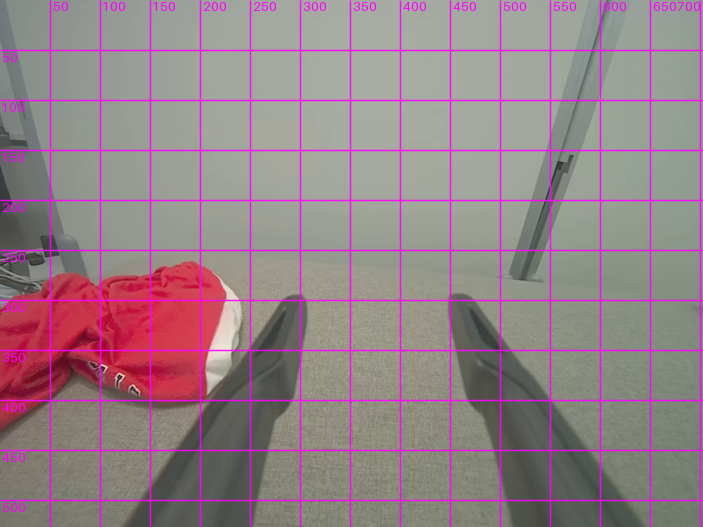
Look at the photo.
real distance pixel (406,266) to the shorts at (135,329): 0.55 m
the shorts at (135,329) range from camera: 0.27 m
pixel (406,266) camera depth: 0.75 m
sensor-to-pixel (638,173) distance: 0.64 m
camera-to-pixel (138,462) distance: 0.21 m
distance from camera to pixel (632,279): 0.73 m
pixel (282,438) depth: 0.22 m
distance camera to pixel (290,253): 0.75 m
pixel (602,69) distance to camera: 0.58 m
